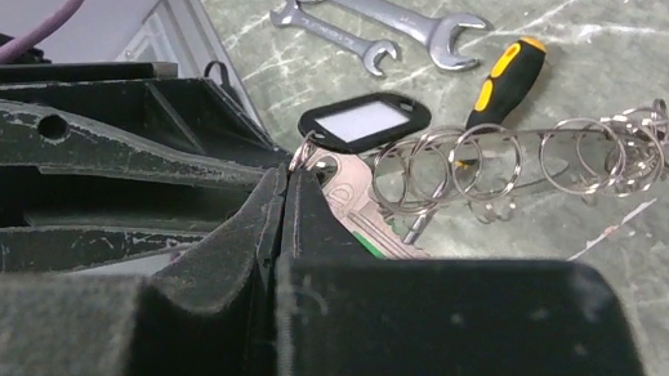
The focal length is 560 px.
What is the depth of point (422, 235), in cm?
42.3
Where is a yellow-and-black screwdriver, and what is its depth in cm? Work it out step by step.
Location: (507, 85)
Opposite edges: (481, 124), (537, 40)
Apparent size = sqrt((537 - 481)^2 + (124 - 40)^2) = 101 px
True size ≈ 6.9 cm
Depth = focal length * true size / apparent size = 560 * 6.9 / 101 = 38.3 cm
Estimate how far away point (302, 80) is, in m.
0.540
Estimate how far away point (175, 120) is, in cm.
19.1
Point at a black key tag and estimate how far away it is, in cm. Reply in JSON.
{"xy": [351, 126], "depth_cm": 16.2}
